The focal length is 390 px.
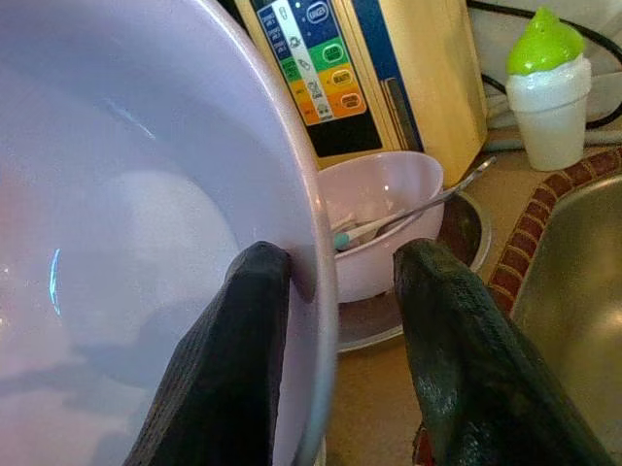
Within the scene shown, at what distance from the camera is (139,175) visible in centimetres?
11.7

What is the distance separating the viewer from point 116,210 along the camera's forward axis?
0.121 m

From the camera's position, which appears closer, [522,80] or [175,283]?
[175,283]

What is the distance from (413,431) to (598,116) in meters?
0.324

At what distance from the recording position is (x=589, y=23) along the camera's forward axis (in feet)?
1.070

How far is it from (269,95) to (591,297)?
34.6 centimetres

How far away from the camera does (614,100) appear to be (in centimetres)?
33.4

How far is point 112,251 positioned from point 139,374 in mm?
40

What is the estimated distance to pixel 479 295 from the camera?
0.070 meters

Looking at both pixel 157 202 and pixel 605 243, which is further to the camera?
pixel 605 243

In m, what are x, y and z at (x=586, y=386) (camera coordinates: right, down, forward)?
(0.215, 0.124, 0.301)

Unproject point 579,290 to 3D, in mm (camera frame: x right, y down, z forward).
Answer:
(214, 49, 306)

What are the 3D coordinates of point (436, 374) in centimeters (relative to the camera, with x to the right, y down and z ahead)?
(2.3, 2.7, 7.1)

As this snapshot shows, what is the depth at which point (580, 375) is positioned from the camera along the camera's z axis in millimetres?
304

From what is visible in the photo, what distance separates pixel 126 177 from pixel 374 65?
21.8 centimetres

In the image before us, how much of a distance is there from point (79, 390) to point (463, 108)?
31.6 centimetres

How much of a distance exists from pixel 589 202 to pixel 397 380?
0.209 m

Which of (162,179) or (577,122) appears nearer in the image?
(162,179)

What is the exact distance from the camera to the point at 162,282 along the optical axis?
12.1cm

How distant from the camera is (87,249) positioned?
0.404 ft

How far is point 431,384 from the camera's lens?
0.074m
